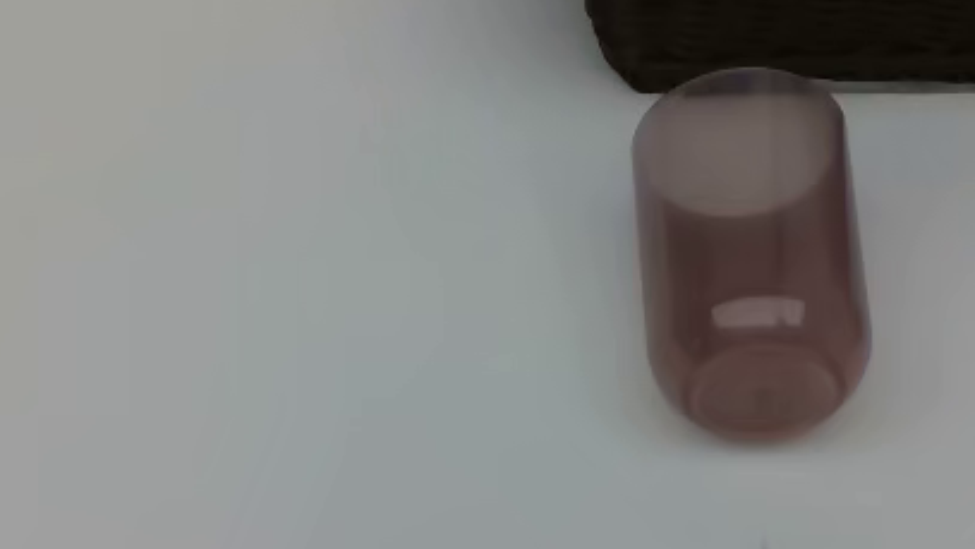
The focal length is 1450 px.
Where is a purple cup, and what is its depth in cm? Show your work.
Location: (743, 257)
Opposite edges: (732, 70), (768, 442)
Apparent size = √((768 - 732)² + (442 - 70)²) = 374 px
Physical size ≈ 11.2 cm
Distance = focal length × physical size / apparent size = 1450 × 11.2 / 374 = 43.4 cm
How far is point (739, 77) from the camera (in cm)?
43.3
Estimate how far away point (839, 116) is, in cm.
43.2
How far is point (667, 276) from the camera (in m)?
0.407
